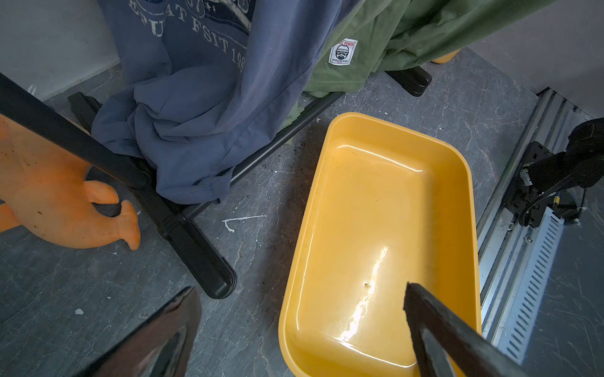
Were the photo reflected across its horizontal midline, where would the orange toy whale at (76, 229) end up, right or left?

Left

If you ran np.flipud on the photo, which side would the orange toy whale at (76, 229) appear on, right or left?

Left

